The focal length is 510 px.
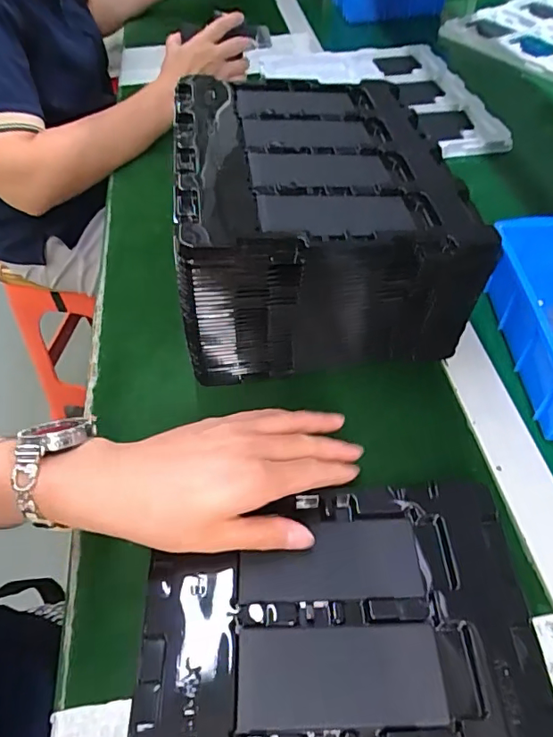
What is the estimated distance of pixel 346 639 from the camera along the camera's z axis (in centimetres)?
28.4

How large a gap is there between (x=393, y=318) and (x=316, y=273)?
0.079 metres

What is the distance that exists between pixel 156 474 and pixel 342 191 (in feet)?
0.796

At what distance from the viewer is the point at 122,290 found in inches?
20.09

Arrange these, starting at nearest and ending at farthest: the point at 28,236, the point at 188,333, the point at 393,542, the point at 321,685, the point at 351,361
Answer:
the point at 321,685
the point at 393,542
the point at 188,333
the point at 351,361
the point at 28,236

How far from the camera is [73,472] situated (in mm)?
283

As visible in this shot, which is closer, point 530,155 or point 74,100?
point 74,100

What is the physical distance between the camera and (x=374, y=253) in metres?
0.329

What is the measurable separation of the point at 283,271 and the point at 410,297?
0.324 feet

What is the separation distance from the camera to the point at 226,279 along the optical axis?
0.330 meters

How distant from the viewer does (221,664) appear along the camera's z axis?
275 millimetres

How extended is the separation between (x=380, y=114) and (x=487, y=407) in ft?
0.902

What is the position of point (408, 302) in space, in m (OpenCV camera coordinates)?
(0.095, -0.048, 0.368)

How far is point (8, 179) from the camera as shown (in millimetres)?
573

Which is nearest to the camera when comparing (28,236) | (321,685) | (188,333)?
(321,685)

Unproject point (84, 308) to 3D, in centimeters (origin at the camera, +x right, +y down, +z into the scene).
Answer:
(-36.0, -11.3, 95.0)

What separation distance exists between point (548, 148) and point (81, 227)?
1.301 metres

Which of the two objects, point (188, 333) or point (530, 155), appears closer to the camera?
point (188, 333)

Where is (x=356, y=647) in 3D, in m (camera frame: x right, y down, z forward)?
(0.044, 0.155, 0.282)

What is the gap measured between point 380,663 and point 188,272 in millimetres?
253

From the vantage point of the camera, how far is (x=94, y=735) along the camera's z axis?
27.6cm

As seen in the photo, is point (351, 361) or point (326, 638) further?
point (351, 361)

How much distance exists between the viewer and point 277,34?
2.930ft
